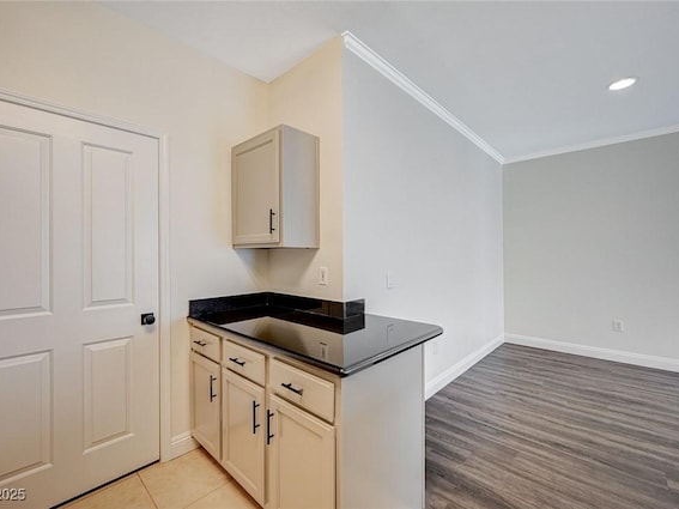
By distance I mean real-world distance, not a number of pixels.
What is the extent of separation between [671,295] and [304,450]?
4.47 m

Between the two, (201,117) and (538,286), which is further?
(538,286)

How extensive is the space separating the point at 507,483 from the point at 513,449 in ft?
1.16

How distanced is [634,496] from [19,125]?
12.3ft

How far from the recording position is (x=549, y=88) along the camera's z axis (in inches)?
104

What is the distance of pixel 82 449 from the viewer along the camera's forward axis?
1.71m

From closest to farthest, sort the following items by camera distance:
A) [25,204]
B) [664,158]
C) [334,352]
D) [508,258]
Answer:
[334,352], [25,204], [664,158], [508,258]

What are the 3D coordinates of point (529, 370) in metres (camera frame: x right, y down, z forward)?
(2.14, 1.31, 3.46)

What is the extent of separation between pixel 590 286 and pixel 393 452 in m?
3.93

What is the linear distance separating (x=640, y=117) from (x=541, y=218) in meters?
1.44

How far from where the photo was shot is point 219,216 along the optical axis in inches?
89.1

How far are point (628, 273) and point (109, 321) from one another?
518cm

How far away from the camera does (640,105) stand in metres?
2.96

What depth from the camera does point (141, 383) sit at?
6.28 feet

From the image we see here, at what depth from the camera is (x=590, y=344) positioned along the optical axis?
12.9ft

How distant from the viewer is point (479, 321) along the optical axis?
3800 millimetres

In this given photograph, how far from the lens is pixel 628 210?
369cm

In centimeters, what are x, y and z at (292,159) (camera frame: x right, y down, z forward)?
(-29, -60, 195)

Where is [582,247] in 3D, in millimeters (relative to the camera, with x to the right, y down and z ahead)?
(3145, -94, 3977)

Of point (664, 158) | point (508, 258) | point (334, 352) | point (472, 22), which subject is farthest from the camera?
point (508, 258)

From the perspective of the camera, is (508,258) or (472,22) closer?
(472,22)

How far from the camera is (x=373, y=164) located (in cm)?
221

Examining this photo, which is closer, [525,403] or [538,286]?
[525,403]
